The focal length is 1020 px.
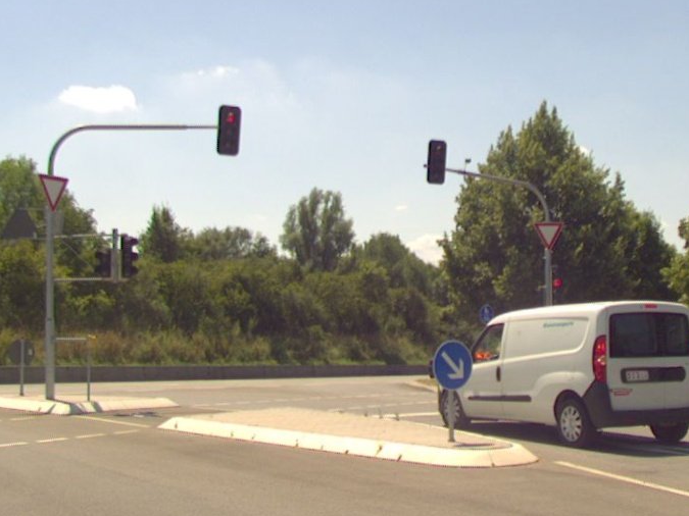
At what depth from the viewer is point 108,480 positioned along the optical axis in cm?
987

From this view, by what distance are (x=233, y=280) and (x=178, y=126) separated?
1742 inches

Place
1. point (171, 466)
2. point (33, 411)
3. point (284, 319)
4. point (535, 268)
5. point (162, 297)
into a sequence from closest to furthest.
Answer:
point (171, 466) < point (33, 411) < point (535, 268) < point (162, 297) < point (284, 319)

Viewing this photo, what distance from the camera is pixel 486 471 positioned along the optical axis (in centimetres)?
1045

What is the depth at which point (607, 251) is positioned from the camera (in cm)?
3982

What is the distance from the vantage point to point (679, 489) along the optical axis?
8.93m

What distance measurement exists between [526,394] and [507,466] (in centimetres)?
321

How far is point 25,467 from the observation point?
11033mm

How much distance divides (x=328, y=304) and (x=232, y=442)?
59957 mm

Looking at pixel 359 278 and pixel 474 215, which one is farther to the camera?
pixel 359 278

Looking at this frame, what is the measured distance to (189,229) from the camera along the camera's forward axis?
66.1 metres

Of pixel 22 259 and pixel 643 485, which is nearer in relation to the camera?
pixel 643 485

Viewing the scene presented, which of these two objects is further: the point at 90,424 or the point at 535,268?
the point at 535,268

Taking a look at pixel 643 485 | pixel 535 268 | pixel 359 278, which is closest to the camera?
pixel 643 485

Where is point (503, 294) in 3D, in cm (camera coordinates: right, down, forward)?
(627, 142, 3984)

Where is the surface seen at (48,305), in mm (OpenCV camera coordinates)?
(-15141, 2425, 52405)

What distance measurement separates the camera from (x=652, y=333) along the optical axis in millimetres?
13008

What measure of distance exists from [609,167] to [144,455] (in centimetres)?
3390

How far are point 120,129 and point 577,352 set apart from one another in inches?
475

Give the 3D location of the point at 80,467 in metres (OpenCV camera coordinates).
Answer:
(-2.84, 2.20, 10.90)

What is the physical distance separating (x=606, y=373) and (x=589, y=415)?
0.59 meters

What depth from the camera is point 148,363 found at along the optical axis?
53.4m

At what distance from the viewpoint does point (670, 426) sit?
528 inches
